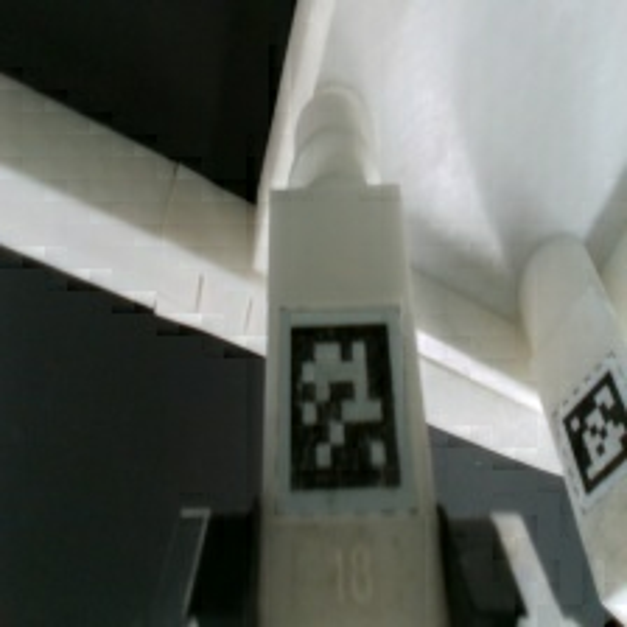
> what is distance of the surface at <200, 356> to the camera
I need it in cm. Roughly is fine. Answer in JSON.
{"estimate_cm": 23}
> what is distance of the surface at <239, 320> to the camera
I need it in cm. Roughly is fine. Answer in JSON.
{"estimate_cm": 18}
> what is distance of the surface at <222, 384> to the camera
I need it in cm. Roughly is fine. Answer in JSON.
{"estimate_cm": 24}
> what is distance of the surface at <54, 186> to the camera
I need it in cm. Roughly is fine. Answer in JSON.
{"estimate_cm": 16}
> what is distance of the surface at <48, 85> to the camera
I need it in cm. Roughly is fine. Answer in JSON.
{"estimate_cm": 17}
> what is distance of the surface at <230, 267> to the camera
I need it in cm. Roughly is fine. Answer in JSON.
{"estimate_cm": 17}
